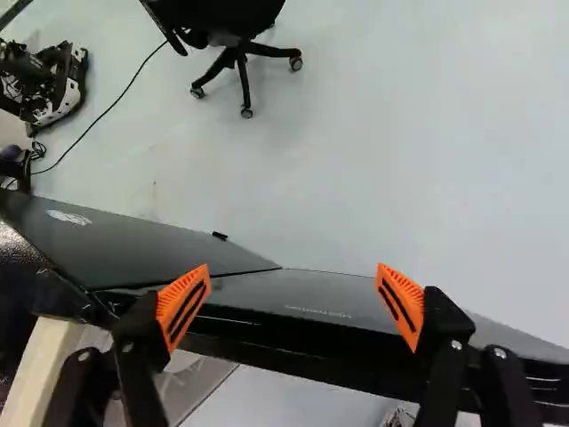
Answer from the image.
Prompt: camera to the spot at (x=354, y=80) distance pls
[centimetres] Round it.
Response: 108 cm

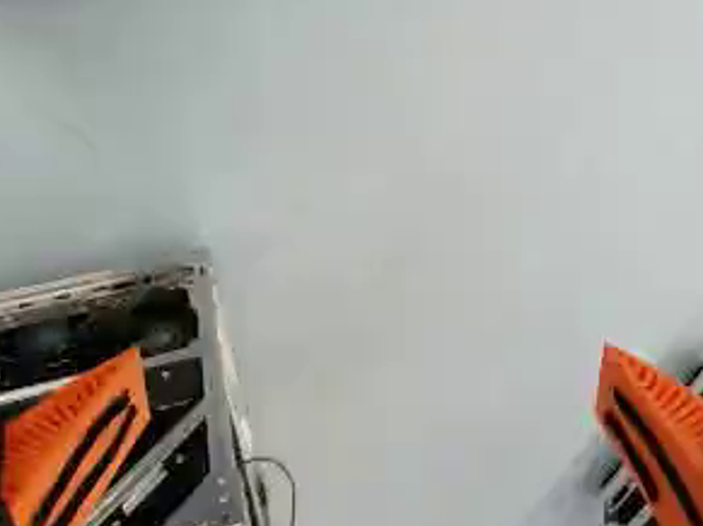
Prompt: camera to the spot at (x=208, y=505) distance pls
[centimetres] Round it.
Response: 49 cm

